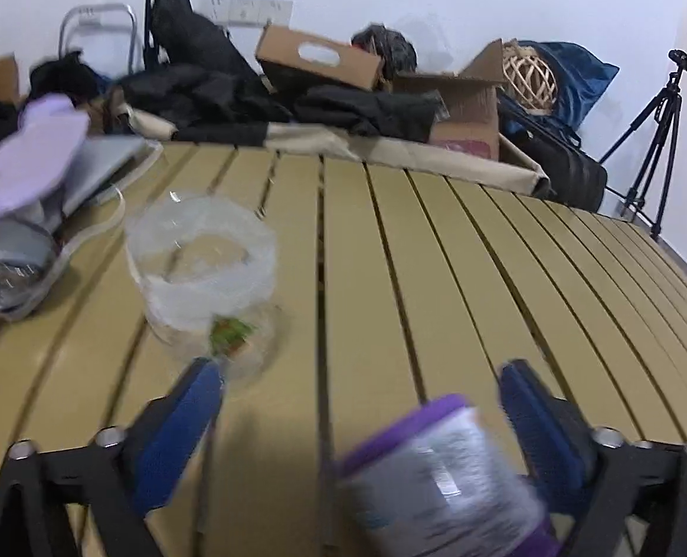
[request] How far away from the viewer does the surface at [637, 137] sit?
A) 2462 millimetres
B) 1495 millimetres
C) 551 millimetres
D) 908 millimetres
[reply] D
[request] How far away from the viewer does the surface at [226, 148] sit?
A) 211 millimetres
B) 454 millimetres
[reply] B
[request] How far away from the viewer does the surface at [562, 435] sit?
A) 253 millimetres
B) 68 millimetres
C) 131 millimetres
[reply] B
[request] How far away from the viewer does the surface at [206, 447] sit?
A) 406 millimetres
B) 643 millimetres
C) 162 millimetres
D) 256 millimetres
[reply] C
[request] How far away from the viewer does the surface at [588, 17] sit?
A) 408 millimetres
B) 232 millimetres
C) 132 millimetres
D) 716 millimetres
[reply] D
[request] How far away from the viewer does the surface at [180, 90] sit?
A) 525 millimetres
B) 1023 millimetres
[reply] A
